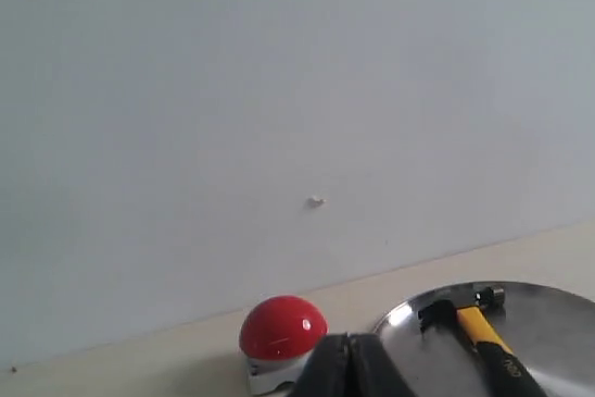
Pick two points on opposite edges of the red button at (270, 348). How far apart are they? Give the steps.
Real size: about 10.1 cm
Edges: (248, 382), (303, 299)
Size in pixels = sqrt((303 - 248)^2 + (382 - 299)^2) = 100 px
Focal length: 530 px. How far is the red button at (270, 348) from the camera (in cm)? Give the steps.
Distance = focal length * real size / size in pixels = 530 * 10.1 / 100 = 53.5 cm
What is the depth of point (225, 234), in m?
0.707
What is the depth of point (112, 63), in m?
0.598
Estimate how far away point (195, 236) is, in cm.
69.6
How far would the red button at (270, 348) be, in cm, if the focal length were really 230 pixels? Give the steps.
Distance = focal length * real size / size in pixels = 230 * 10.1 / 100 = 23.2 cm
